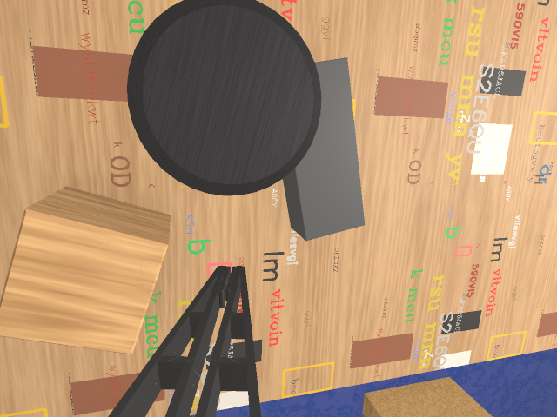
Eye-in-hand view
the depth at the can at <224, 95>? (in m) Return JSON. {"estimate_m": 0.090}
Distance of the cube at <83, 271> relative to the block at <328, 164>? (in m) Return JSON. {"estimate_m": 0.143}
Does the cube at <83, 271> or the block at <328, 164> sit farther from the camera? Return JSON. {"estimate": "block"}
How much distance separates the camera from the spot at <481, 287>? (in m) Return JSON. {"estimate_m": 0.316}
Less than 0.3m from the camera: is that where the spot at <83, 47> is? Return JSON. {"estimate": true}
